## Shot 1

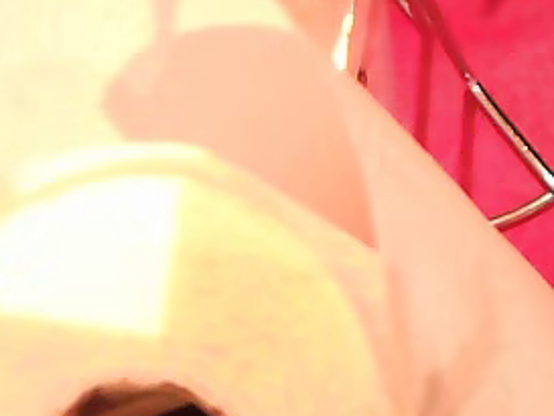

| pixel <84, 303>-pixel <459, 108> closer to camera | pixel <84, 303> |
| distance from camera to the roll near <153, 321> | 99 mm |
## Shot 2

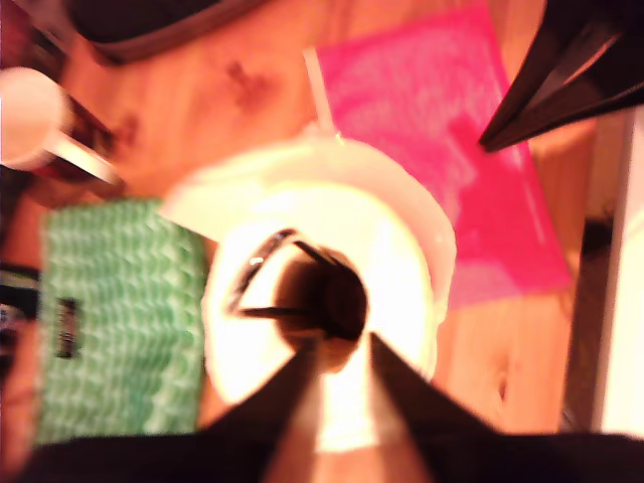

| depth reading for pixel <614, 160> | 378 mm |
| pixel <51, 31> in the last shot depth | 434 mm |
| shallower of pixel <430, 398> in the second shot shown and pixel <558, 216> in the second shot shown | pixel <430, 398> in the second shot shown |
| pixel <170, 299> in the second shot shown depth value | 366 mm |
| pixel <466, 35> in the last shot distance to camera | 413 mm |
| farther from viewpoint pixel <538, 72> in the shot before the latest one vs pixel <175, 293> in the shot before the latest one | pixel <538, 72> in the shot before the latest one |
